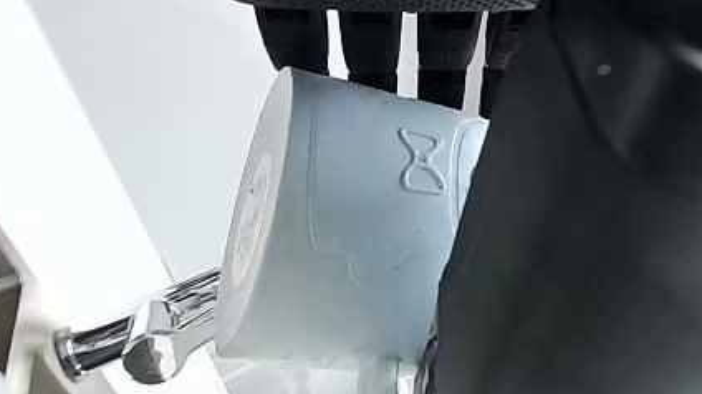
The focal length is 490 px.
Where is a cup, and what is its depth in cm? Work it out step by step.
Pixel: (338, 232)
Edges: (308, 361), (380, 91)
Apparent size = √((380 - 308)² + (361 - 91)²) = 279 px
Physical size ≈ 6.1 cm
Distance = focal length × physical size / apparent size = 490 × 6.1 / 279 = 10.7 cm
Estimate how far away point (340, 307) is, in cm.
9.9
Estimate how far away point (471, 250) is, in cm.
6.4
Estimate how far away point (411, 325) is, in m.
0.10
